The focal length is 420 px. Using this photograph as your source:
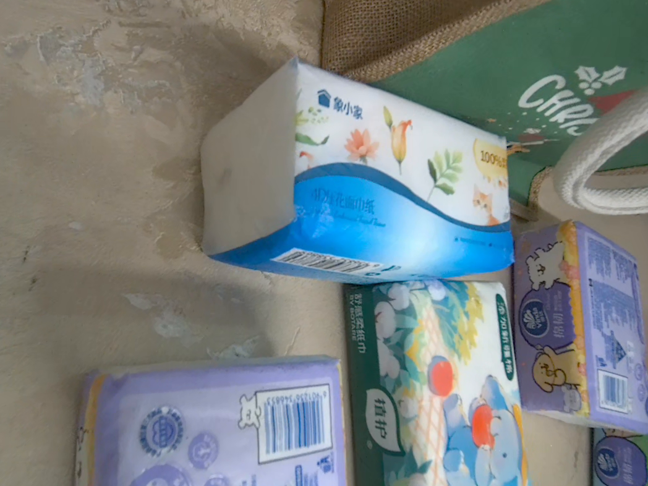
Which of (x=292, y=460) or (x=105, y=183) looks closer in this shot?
(x=292, y=460)

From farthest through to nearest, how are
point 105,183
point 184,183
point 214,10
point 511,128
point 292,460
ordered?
point 511,128 > point 214,10 > point 184,183 > point 105,183 > point 292,460

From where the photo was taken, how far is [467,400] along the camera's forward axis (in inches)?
8.68

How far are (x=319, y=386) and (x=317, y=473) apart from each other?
0.030 m

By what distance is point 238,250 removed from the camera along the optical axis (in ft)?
0.584

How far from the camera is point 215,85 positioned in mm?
229

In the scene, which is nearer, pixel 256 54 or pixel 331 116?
pixel 331 116

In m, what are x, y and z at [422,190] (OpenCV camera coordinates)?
(0.040, -0.020, 0.182)

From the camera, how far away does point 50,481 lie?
0.494 ft

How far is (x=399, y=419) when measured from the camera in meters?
0.214

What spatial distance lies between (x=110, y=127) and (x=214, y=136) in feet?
0.161

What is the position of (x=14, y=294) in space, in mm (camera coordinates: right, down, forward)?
(-125, 19, 153)

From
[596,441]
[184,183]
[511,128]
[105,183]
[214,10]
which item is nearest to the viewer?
[105,183]

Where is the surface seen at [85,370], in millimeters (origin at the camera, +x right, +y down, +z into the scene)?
(-102, 51, 164)

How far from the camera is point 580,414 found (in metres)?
0.296

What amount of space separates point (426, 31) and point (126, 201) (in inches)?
6.90

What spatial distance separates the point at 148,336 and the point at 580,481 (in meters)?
0.385

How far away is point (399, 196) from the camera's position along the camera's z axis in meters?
0.173

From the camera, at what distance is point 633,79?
0.227 metres

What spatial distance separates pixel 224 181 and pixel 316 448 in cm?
11.3

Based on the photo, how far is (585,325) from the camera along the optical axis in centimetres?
31.1

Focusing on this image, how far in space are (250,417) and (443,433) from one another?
4.33 inches

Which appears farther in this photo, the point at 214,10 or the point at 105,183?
the point at 214,10
